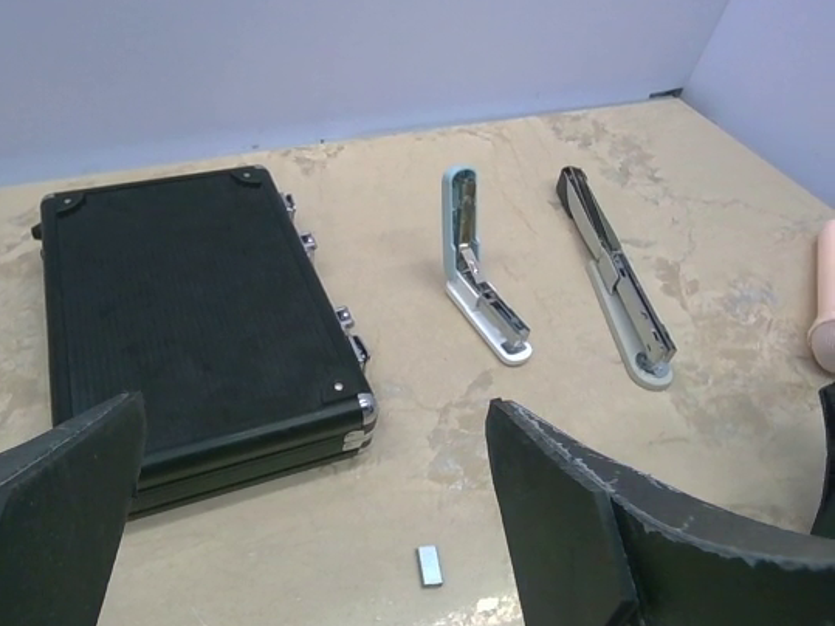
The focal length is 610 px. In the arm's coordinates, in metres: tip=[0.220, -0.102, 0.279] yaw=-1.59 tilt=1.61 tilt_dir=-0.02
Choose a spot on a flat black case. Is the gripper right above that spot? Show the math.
Flat black case: pixel (192, 306)
Spot straight below the gripper: below the picture
Error right in the picture ≈ -0.093 m
Error up in the picture ≈ 0.229 m
Picture right, in the arm's axes = (cos(yaw), sin(yaw)) = (cos(-1.59), sin(-1.59)) = (-0.019, -1.000)
Picture up, in the arm's axes = (-sin(yaw), cos(yaw)) = (1.000, -0.019)
Move = error right · picture right + error up · picture up = -0.093 · (-0.019, -1.000) + 0.229 · (1.000, -0.019) = (0.231, 0.089) m
Goal = tip + move = (0.220, -0.102) + (0.231, 0.089) = (0.451, -0.013) m
Length of the move = √(0.231² + 0.089²) = 0.248 m
Lined up (within 0.02 m)? 0.248 ≥ 0.02, so no
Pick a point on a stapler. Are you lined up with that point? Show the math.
Stapler: pixel (482, 278)
Spot straight below the gripper: below the picture
Error right in the picture ≈ 0.143 m
Error up in the picture ≈ 0.304 m
Picture right, in the arm's axes = (cos(yaw), sin(yaw)) = (cos(-1.59), sin(-1.59)) = (-0.019, -1.000)
Picture up, in the arm's axes = (-sin(yaw), cos(yaw)) = (1.000, -0.019)
Move = error right · picture right + error up · picture up = 0.143 · (-0.019, -1.000) + 0.304 · (1.000, -0.019) = (0.301, -0.149) m
Goal = tip + move = (0.220, -0.102) + (0.301, -0.149) = (0.521, -0.251) m
Length of the move = √(0.301² + (-0.149)²) = 0.336 m
Lined up (within 0.02 m)? 0.336 ≥ 0.02, so no
